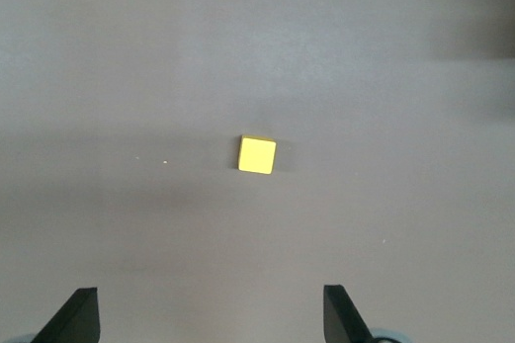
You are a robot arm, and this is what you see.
> left or right of the gripper, the small mustard-yellow block at x=257, y=152?
right
> What vertical offset, in the gripper frame, lies between the small mustard-yellow block at x=257, y=152 and the gripper's approach axis?
up 1.4 centimetres
> How far forward must the end effector still travel before its fingertips come level with the small mustard-yellow block at x=257, y=152?
approx. 41.4 centimetres
